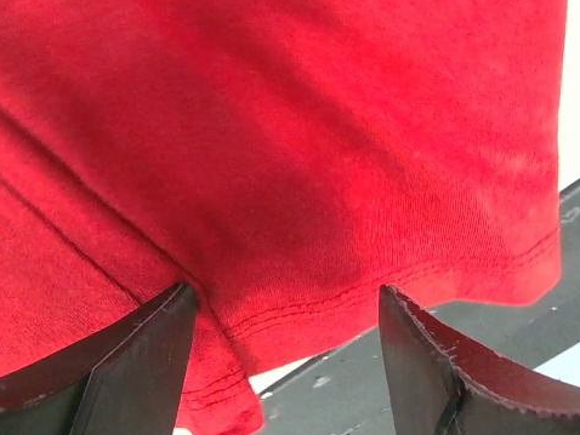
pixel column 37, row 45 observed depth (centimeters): 11
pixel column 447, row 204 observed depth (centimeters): 14
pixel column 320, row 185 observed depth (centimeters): 14
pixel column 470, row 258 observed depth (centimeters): 16
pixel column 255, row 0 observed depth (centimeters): 11
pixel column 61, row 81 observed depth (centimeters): 11
